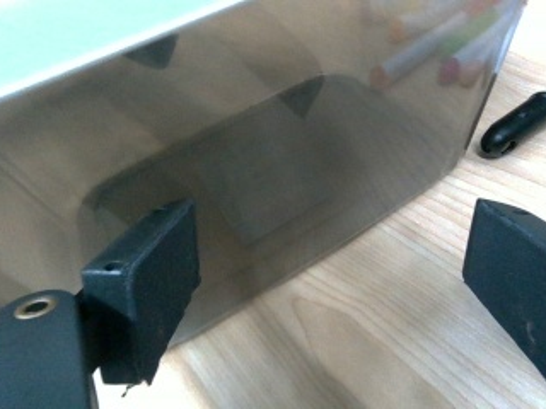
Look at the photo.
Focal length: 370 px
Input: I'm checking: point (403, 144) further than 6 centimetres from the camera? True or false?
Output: true
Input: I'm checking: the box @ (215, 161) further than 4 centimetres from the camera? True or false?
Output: true
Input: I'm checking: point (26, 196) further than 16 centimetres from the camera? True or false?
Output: false
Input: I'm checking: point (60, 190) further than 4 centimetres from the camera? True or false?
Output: true
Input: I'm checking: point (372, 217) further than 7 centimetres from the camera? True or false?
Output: true
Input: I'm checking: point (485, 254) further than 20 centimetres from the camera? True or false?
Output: false
